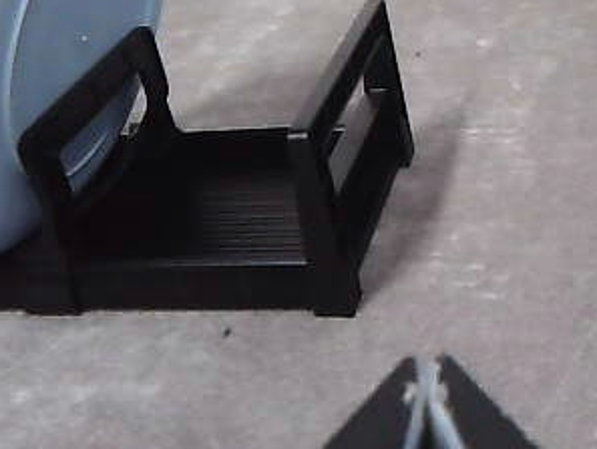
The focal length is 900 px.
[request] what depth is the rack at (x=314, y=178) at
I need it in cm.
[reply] Approximately 31cm.
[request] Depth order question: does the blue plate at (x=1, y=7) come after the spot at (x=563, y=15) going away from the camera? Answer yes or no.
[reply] no
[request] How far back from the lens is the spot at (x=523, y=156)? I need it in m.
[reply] 0.40m.
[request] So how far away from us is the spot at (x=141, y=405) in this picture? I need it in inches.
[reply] Somewhere near 13in.
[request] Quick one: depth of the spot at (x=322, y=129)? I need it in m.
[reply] It's 0.31m away.
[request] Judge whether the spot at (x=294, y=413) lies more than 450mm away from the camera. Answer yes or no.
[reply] no
